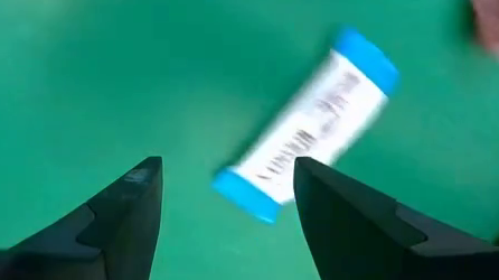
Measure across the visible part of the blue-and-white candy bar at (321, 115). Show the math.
Physical span ≈ 10.4 cm
Opposite edges: (242, 208), (379, 48)
Span in the image = √((379 - 242)² + (208 - 48)²) = 211 px
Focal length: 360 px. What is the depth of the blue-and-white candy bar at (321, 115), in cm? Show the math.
Depth = focal length · physical span / span in the image = 360 · 10.4 / 211 = 17.7 cm
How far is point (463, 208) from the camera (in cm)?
20.0
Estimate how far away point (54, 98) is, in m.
0.17
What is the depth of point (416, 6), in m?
0.17
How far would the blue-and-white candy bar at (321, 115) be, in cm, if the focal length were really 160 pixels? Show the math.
Depth = focal length · physical span / span in the image = 160 · 10.4 / 211 = 7.9 cm
